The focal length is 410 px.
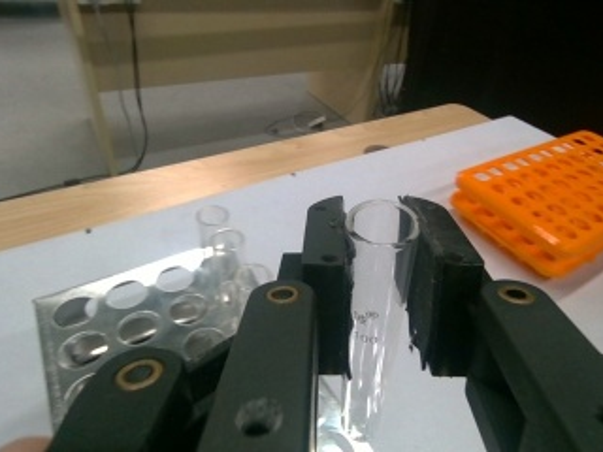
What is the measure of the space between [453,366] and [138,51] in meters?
1.50

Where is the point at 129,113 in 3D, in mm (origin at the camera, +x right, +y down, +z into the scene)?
(-622, -407, 1519)

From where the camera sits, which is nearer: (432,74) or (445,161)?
(445,161)

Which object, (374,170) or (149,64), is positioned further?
(149,64)

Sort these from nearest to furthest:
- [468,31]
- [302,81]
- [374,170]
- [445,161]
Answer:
1. [374,170]
2. [445,161]
3. [468,31]
4. [302,81]

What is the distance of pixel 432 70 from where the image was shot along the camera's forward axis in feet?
4.54

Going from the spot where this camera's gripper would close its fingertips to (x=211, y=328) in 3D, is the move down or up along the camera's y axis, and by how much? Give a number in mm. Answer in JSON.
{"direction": "down", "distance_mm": 42}

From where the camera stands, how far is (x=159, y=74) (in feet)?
4.65

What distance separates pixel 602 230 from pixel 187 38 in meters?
1.39

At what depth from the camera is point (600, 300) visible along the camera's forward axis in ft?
1.06

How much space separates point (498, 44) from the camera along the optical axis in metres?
1.19

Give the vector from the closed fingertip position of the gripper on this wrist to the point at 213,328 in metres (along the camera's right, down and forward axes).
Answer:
(-0.059, 0.042, 0.084)

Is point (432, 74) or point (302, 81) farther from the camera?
point (302, 81)

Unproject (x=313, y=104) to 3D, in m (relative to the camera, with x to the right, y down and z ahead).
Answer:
(0.069, -0.648, 2.175)

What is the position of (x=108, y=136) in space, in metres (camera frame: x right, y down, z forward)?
(-0.686, -0.320, 1.501)

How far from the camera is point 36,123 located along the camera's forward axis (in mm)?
1892

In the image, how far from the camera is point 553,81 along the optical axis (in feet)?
3.47

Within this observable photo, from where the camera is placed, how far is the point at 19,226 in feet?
1.23

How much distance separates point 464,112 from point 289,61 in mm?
1107

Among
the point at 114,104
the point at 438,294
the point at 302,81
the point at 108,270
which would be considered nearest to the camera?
the point at 438,294

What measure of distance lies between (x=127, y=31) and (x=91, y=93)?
0.24 m

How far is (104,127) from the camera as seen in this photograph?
1.47 meters

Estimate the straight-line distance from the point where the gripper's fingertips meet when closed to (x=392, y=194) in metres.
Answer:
0.32

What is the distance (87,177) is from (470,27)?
1444 mm

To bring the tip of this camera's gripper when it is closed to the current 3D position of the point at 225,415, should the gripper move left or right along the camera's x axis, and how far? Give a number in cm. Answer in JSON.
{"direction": "left", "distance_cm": 2.8}

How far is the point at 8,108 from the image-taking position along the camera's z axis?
1.98 metres

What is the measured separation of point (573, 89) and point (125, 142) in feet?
4.97
